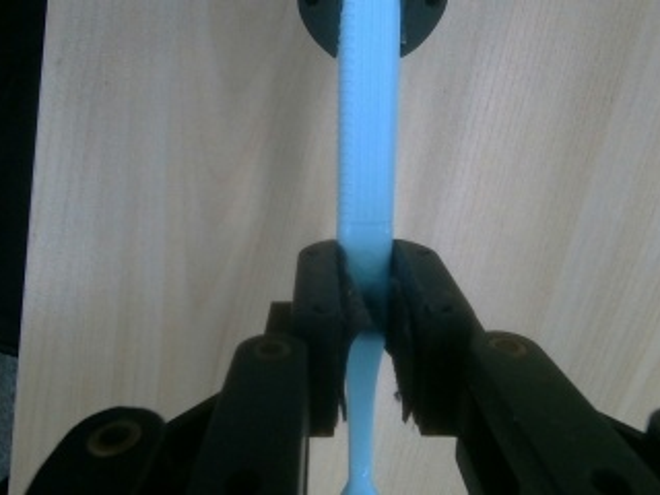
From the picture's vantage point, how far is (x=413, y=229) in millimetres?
165

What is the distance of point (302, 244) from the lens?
6.50 inches

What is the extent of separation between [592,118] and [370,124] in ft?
0.378

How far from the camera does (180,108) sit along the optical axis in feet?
0.496

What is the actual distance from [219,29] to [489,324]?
0.475ft

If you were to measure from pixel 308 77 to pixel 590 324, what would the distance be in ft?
0.472

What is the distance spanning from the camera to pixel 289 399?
0.191 ft

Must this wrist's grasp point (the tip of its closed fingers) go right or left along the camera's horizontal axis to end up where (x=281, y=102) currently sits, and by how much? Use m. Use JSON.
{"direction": "left", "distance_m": 0.024}

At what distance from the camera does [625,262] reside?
0.172 m

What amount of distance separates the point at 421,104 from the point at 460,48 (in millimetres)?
22

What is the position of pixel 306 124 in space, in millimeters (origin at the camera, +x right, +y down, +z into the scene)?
(-8, -42, 154)

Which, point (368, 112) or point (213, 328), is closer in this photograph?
point (368, 112)

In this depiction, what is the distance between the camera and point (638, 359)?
0.600ft

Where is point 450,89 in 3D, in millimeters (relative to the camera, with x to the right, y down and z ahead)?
(41, -54, 153)

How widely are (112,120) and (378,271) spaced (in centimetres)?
11.4

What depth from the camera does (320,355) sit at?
0.234ft

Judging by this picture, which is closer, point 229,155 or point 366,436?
point 366,436

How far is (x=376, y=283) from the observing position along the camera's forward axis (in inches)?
3.64

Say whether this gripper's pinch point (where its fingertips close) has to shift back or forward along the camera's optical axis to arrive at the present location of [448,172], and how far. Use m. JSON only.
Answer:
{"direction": "forward", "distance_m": 0.048}

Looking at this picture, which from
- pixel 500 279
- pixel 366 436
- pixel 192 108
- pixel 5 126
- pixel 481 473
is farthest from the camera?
pixel 5 126

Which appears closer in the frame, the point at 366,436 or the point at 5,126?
the point at 366,436

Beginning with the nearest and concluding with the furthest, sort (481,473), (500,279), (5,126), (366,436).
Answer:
(481,473)
(366,436)
(500,279)
(5,126)

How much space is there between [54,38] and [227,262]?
0.093 meters

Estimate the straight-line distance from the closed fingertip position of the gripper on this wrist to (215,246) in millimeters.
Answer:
72

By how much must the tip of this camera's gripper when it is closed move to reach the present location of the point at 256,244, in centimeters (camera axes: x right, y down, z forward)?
(-3.4, -0.8, 5.2)

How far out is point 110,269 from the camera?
16.5 centimetres

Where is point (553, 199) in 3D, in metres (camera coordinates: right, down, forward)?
(0.082, -0.018, 0.164)
